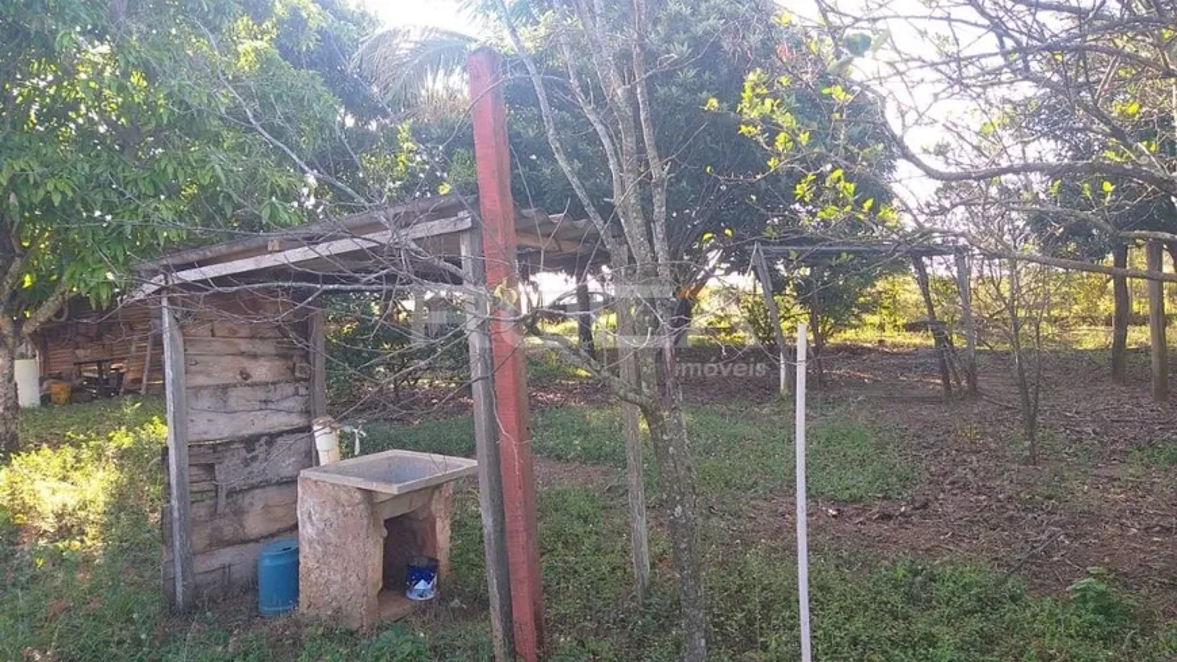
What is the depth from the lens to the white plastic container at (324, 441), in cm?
432.8
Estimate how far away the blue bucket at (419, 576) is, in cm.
390.6
